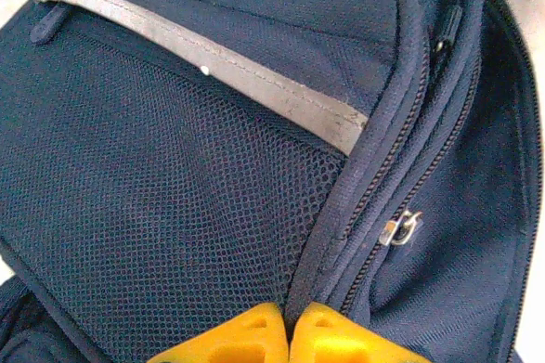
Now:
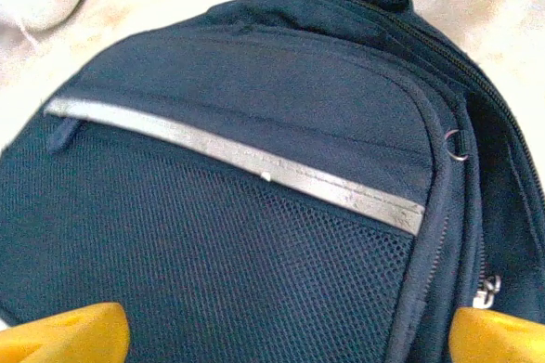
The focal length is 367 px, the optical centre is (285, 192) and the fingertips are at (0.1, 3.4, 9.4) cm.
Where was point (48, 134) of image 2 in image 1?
[34, 24]
